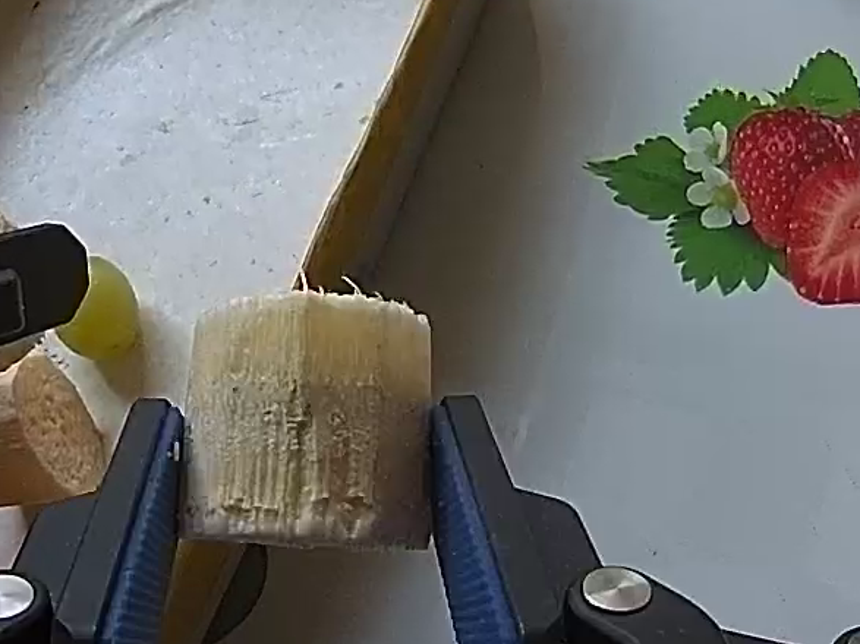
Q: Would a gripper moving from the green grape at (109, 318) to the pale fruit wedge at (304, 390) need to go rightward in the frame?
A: yes
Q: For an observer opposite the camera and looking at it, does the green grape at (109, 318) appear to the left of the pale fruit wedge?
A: no
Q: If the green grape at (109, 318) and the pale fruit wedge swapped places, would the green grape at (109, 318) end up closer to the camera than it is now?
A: yes
